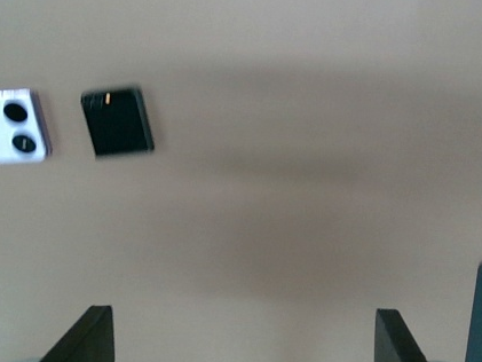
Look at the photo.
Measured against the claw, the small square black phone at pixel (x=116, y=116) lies left.
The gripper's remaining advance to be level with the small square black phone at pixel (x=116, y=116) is 37.1 cm.
